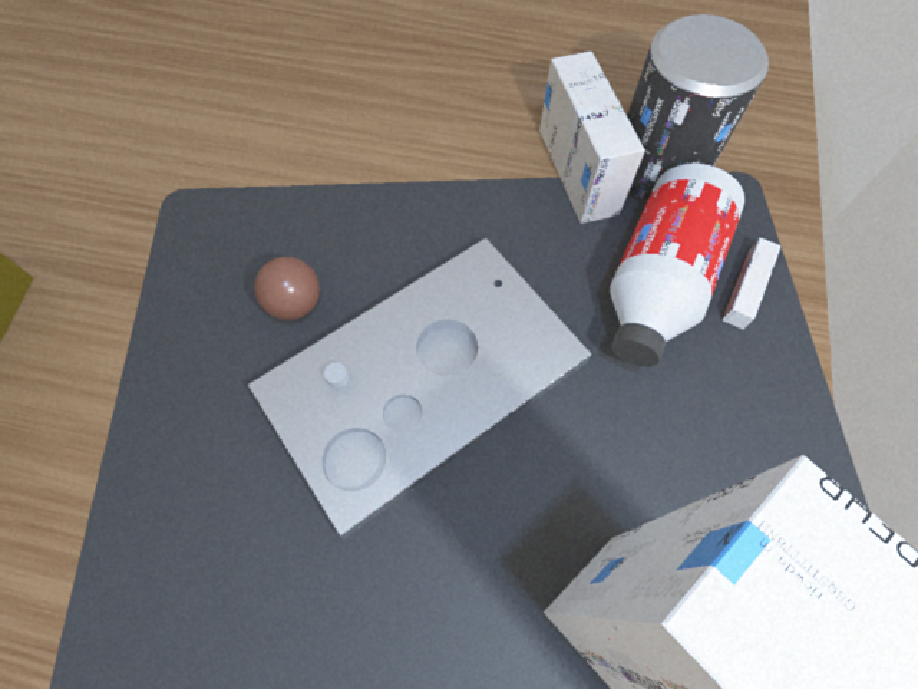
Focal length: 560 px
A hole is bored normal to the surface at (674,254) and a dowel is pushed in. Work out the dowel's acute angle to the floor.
84°

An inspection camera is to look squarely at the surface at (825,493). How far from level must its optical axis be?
90°

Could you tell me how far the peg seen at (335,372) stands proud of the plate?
9 millimetres

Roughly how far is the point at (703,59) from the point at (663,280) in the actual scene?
143 millimetres

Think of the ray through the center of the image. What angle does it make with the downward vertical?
25°

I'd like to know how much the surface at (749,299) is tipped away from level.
0°

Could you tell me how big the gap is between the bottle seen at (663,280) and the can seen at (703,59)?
5 millimetres

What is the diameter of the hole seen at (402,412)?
25 millimetres

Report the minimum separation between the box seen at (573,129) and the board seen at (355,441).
73 millimetres

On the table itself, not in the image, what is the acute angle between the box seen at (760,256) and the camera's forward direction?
29°

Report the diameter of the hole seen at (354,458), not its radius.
39 millimetres

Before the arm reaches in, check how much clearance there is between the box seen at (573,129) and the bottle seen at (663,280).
16 millimetres

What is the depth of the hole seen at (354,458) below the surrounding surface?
9 millimetres

